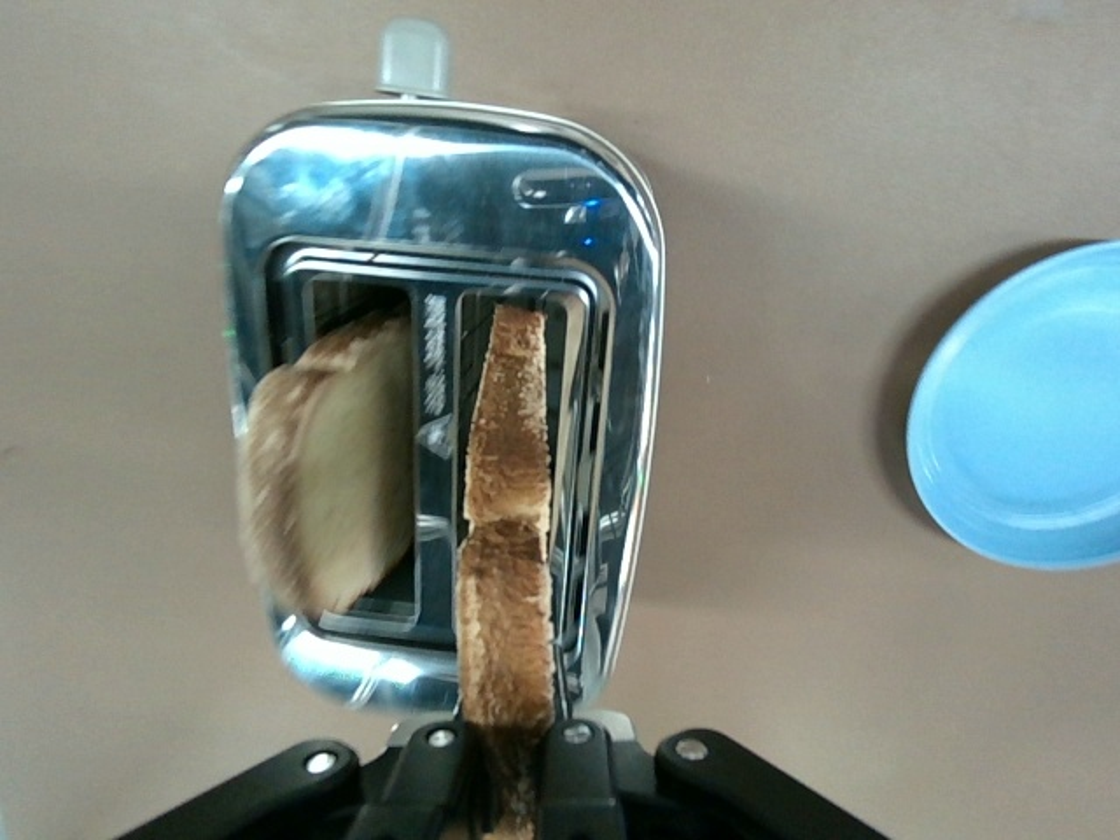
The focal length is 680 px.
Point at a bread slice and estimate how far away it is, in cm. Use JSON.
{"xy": [324, 482], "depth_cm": 22.3}
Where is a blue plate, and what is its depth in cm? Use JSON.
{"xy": [1012, 429], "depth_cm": 40.4}
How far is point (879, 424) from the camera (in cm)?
41.7
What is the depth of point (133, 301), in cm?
42.6
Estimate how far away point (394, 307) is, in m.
0.250
